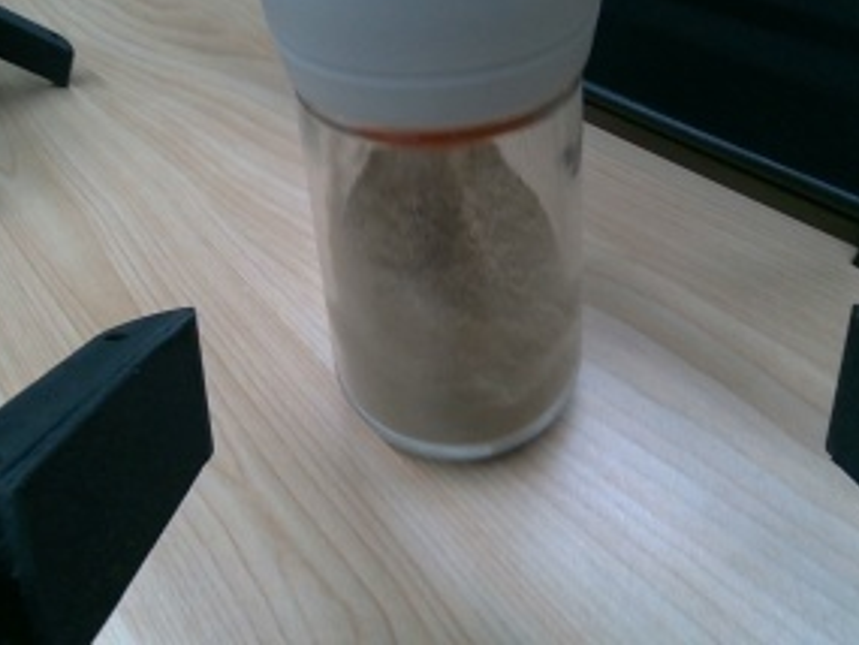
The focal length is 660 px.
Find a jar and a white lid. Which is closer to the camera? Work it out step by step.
Jar: pixel (444, 203), depth ≈ 13.4 cm
White lid: pixel (429, 16), depth ≈ 10.8 cm
Depths: 10.8 < 13.4
Answer: white lid
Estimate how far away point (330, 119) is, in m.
0.130
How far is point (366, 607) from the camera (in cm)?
15.9
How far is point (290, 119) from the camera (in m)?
0.309
